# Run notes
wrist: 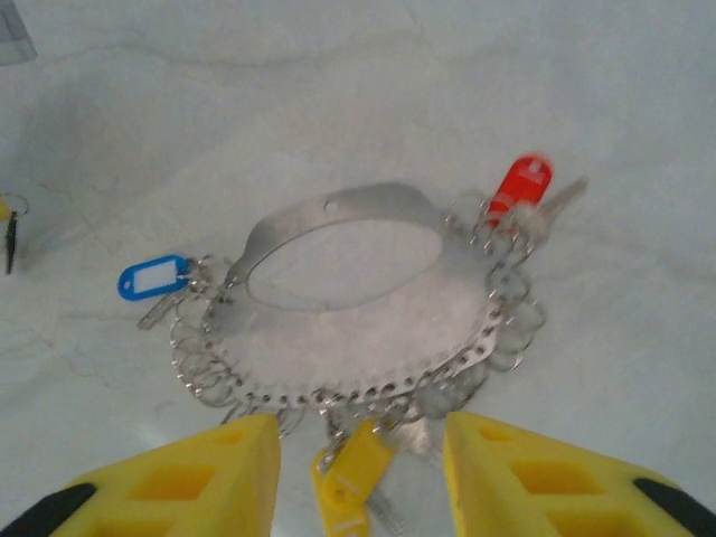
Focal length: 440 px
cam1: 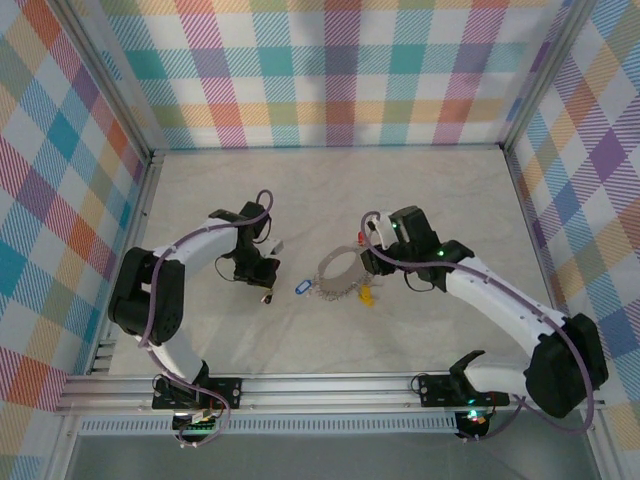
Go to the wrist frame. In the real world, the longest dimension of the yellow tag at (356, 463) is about 1.5 in.
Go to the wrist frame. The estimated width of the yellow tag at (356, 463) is 0.9 in.
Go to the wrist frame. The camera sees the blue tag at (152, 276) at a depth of 10.5 in.
